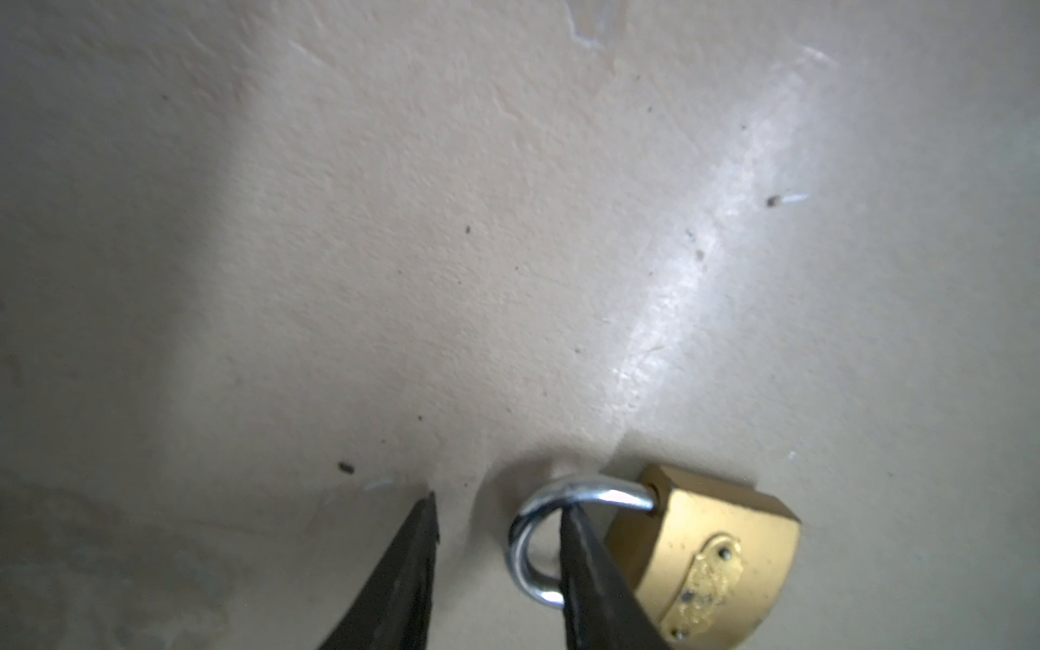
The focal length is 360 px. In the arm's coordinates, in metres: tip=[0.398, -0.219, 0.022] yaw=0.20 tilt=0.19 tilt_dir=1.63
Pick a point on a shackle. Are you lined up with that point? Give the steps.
Shackle: at (520, 535)
Spot straight below the gripper: (495, 504)
Error right in the picture ~ 0.006 m
Error up in the picture ~ 0.000 m
Picture right, in the arm's axes = (cos(yaw), sin(yaw)) = (cos(0.20), sin(0.20)) = (0.980, 0.199)
Picture up, in the arm's axes = (-sin(yaw), cos(yaw)) = (-0.199, 0.980)
Move = error right * picture right + error up * picture up = 0.006 * (0.980, 0.199) + 0.000 * (-0.199, 0.980) = (0.006, 0.001) m
New position = tip + move = (0.398, -0.219) + (0.006, 0.001) = (0.404, -0.218) m
Length of the move = sqrt(0.006**2 + 0.001**2) = 0.006 m
Lined up (within 0.02 m)? 0.006 < 0.02, so yes
